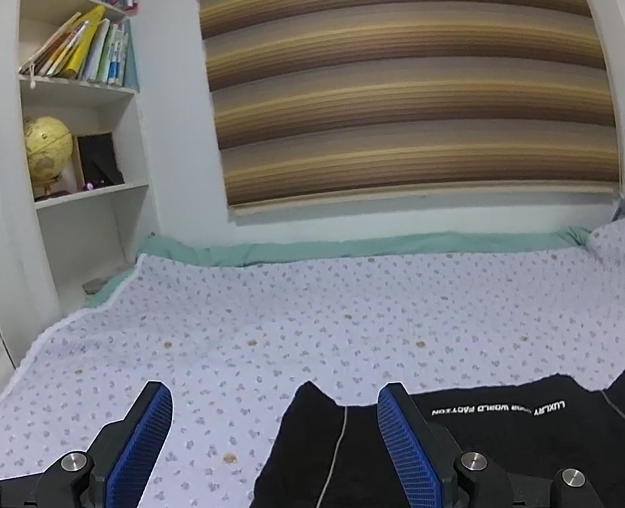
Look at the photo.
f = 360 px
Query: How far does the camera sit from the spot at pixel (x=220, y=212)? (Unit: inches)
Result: 53.2 inches.
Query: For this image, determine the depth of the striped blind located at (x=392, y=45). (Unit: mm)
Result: 1017 millimetres.
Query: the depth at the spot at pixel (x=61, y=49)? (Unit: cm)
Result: 97.6 centimetres.
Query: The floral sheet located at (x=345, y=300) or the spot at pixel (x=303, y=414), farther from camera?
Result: The floral sheet located at (x=345, y=300).
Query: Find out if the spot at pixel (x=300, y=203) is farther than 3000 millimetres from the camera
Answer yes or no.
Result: No.
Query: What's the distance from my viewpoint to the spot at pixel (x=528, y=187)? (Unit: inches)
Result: 40.0 inches.
